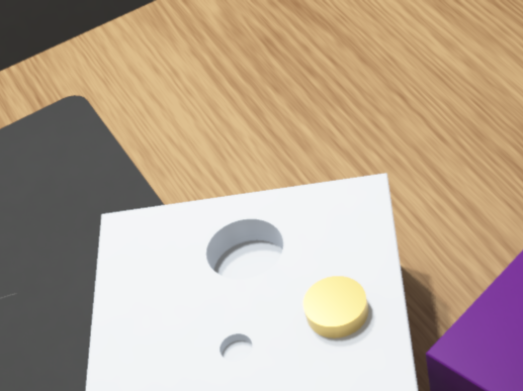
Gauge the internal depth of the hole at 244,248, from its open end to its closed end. around 0.5 inches
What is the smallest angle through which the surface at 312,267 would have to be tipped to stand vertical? around 90 degrees
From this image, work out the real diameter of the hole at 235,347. around 0.5 inches
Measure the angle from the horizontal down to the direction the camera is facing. around 46 degrees
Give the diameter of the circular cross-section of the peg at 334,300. around 0.9 inches
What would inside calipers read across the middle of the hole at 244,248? around 1.2 inches
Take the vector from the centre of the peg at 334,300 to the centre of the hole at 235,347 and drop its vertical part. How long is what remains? around 1.6 inches
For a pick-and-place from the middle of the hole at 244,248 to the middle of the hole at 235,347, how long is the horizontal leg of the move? around 1.9 inches
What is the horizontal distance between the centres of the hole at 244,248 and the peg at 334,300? around 2.0 inches
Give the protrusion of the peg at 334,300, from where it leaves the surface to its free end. around 0.3 inches
